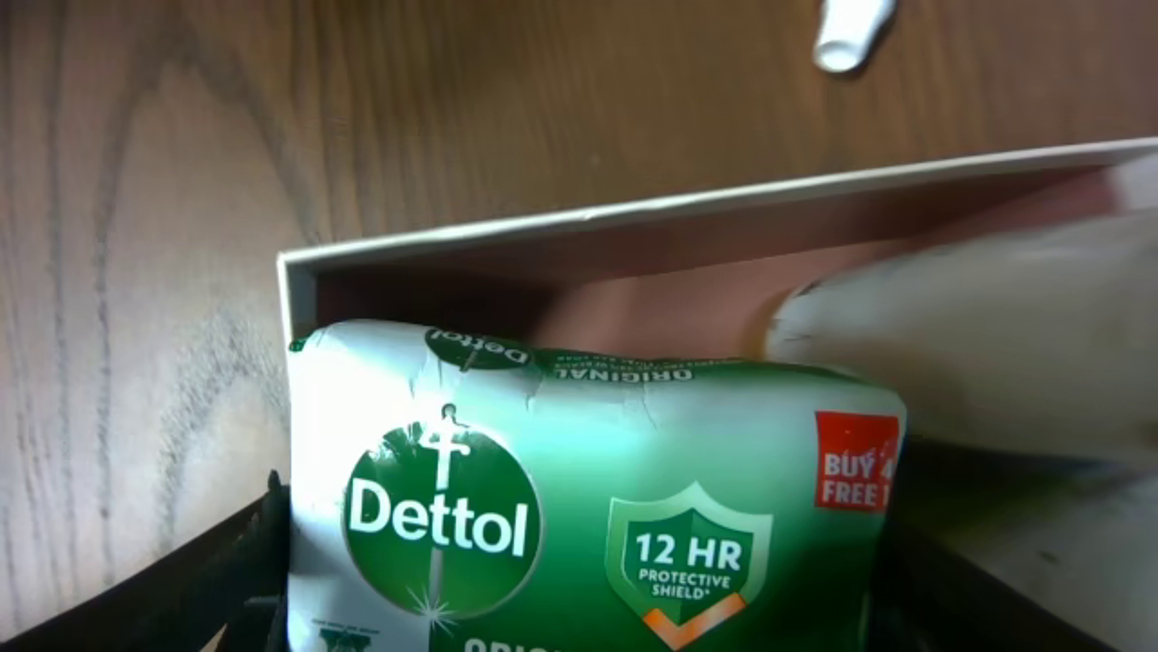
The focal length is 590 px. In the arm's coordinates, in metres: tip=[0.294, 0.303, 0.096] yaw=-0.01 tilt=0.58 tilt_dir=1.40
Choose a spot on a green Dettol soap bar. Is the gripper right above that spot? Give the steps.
Green Dettol soap bar: at (565, 500)
Where the gripper would land: (572, 539)
Error right in the image ≈ -0.003 m
Error up in the image ≈ 0.009 m
Image right, in the arm's axes = (cos(yaw), sin(yaw)) = (cos(-0.01), sin(-0.01)) = (1.000, -0.010)
Image up, in the arm's axes = (-sin(yaw), cos(yaw)) = (0.010, 1.000)
Move = error right × image right + error up × image up = -0.003 × (1.000, -0.010) + 0.009 × (0.010, 1.000) = (-0.003, 0.009) m
Goal = tip + move = (0.294, 0.303) + (-0.003, 0.009) = (0.291, 0.312) m
Length of the move = √((-0.003)² + 0.009²) = 0.009 m
Lined up (within 0.02 m)? 0.009 < 0.02, so yes
